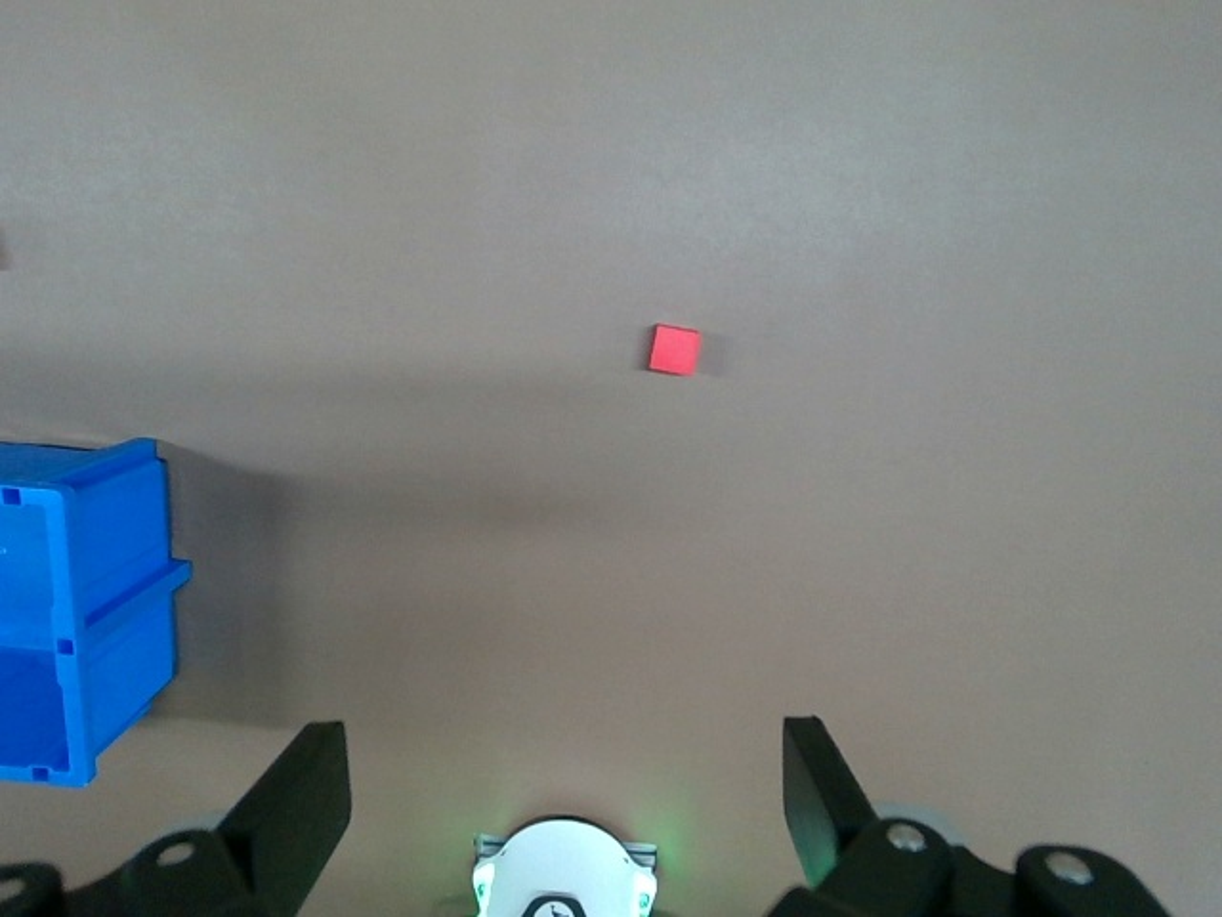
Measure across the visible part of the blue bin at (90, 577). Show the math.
Actual span ≈ 26.2 cm
Edge pixels: (95, 451), (95, 774)
Span in the image = 774 - 451 = 323 px
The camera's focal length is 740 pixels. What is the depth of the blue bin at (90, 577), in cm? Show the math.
Distance from the camera = focal length · actual span / span in the image = 740 · 26.2 / 323 = 60.0 cm
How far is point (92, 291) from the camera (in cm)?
63.6
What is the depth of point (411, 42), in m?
0.574
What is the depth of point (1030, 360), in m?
0.615
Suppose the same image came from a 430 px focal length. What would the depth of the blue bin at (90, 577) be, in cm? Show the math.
Distance from the camera = focal length · actual span / span in the image = 430 · 26.2 / 323 = 34.9 cm
